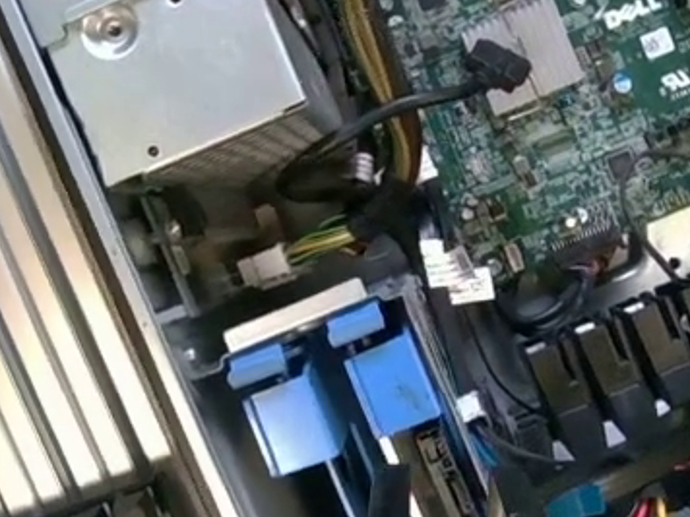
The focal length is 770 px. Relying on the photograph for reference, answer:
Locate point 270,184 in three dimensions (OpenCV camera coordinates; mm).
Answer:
(-33, -33, 346)

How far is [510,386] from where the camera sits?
0.361 m

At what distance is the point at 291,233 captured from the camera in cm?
37.1

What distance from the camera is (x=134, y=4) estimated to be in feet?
0.713

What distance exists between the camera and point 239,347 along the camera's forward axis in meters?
0.230

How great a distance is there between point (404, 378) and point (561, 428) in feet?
0.295

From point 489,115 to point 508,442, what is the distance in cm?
15.2

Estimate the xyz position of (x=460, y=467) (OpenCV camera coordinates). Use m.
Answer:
(0.036, 0.066, 0.237)

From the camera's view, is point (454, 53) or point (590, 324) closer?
point (590, 324)

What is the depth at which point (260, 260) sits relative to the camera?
28.4 cm

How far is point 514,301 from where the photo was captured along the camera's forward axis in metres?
0.359

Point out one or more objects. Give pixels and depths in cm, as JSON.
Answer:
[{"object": "disk", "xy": [444, 512], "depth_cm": 23.2}]

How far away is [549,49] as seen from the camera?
340mm

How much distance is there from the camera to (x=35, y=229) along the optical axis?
40.5 centimetres

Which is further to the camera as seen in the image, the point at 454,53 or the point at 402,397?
the point at 454,53

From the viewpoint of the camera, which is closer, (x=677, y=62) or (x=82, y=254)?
(x=677, y=62)

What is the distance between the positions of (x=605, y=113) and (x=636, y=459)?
0.668ft
